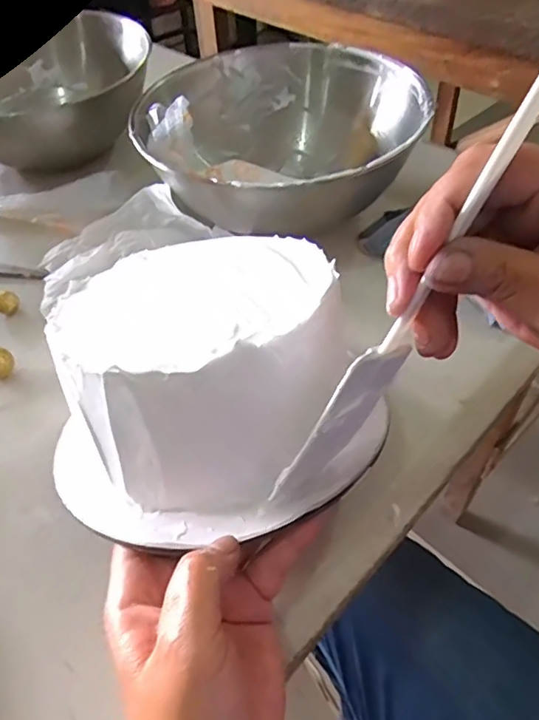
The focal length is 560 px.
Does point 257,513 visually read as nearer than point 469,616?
Yes

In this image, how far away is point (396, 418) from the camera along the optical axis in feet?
1.178

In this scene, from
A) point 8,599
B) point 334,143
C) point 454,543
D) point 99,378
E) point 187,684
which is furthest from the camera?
point 454,543

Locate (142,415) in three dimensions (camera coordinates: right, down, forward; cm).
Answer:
(-5.6, 2.4, 24.4)

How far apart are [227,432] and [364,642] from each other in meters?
0.342

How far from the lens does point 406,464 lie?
1.119 ft

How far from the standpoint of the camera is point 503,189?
0.207 meters

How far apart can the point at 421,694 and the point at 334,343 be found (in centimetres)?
34.4

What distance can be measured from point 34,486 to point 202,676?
189mm

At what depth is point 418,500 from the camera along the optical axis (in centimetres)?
33.1

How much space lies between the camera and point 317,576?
0.984 feet

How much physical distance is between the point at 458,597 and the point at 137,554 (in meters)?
0.375

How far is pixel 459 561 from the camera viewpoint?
1043 millimetres

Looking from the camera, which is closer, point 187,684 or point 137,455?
point 187,684

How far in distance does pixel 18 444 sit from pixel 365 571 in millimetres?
237

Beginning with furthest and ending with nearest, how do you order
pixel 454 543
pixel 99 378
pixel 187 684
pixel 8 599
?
1. pixel 454 543
2. pixel 8 599
3. pixel 99 378
4. pixel 187 684

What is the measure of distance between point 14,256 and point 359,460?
0.390 meters

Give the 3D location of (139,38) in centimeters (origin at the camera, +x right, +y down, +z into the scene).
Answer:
(-14.4, -35.7, 61.8)

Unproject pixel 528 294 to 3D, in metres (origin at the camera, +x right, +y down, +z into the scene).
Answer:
(0.093, -0.024, 0.201)

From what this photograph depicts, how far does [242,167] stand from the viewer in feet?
1.562

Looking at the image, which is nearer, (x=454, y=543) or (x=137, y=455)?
(x=137, y=455)

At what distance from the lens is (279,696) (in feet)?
0.789

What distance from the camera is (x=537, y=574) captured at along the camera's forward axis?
40.13 inches
